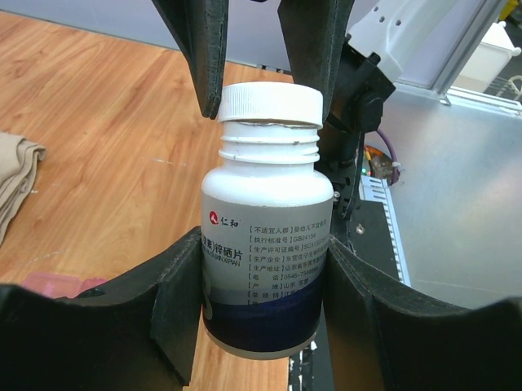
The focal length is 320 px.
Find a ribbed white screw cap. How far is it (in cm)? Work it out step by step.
Location: (271, 102)
Opposite edges: (221, 99), (321, 107)
Size in the image = √((321 - 221)² + (107 - 99)²) = 100 px
Real size ≈ 3.4 cm
Depth = focal length × real size / size in the image = 320 × 3.4 / 100 = 10.9 cm
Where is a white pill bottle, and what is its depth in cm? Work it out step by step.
Location: (265, 244)
Opposite edges: (267, 81), (267, 358)
Size in the image = 358 - 81 = 277 px
Real size ≈ 9.5 cm
Depth = focal length × real size / size in the image = 320 × 9.5 / 277 = 11.0 cm
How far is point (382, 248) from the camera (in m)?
0.366
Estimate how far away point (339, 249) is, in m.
0.118
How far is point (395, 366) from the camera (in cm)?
6.3
